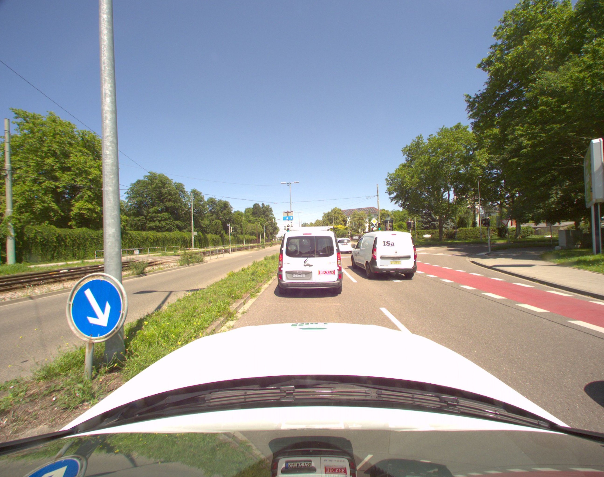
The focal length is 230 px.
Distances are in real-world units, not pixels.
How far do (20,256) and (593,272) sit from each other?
108ft

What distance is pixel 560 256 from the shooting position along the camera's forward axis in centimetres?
1185

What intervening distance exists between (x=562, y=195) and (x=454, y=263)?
34.6 feet

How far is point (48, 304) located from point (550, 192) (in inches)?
1019

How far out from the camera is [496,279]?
781cm

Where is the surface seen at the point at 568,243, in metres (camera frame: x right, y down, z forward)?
(19.59, 0.47, 16.89)

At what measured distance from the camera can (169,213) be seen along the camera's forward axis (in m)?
42.9

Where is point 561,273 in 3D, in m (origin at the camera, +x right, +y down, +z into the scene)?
(9.04, 1.26, 8.00)

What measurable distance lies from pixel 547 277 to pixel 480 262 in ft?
17.2

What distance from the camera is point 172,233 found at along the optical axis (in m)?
37.3

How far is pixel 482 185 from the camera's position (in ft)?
135

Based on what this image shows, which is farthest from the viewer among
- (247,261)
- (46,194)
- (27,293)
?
(46,194)

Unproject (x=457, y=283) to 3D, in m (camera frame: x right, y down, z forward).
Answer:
(4.88, 1.47, 7.28)

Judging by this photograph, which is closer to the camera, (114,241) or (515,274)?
(515,274)

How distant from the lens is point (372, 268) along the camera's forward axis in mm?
8095

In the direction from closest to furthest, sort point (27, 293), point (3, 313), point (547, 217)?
point (3, 313) < point (27, 293) < point (547, 217)

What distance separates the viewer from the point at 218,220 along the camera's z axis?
58122mm

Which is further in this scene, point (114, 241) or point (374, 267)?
point (114, 241)

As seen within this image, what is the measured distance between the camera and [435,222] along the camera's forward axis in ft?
179

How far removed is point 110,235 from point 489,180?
180 feet

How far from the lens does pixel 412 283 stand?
7439 millimetres

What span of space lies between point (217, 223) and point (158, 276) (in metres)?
47.8

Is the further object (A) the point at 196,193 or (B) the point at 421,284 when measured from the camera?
(A) the point at 196,193
